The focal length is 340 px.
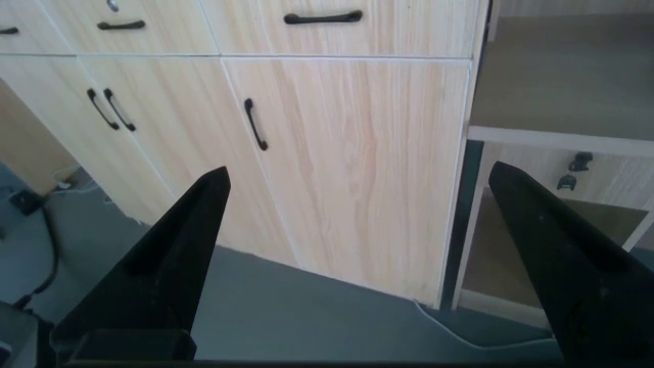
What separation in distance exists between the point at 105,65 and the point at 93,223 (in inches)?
36.05

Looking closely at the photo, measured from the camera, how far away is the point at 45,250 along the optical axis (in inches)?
51.75

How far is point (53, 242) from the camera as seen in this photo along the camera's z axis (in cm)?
135.1

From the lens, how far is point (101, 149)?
0.99 m

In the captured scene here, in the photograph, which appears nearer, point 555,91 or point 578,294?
point 578,294

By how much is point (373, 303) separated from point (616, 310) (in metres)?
1.00

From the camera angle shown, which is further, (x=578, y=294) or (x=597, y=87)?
(x=597, y=87)

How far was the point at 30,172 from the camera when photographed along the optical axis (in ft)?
4.77

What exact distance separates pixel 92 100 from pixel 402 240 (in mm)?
821

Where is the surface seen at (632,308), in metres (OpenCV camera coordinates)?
(0.063, 0.025, 0.070)

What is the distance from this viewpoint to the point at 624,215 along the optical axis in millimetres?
614

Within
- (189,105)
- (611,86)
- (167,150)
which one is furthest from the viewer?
(167,150)

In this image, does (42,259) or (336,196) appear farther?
(42,259)

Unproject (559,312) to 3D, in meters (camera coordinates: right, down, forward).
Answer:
(0.062, 0.033, 0.089)

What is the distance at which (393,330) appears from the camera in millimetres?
957

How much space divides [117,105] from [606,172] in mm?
994

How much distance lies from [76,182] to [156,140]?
3.327ft

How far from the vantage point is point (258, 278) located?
1117mm

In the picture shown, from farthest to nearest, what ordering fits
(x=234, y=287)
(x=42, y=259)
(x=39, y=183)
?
(x=39, y=183)
(x=42, y=259)
(x=234, y=287)

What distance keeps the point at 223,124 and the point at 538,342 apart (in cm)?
96.7

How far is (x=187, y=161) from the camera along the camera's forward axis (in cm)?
86.3

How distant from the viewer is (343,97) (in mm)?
563

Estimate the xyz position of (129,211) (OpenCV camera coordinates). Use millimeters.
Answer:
(-730, 80, 1243)
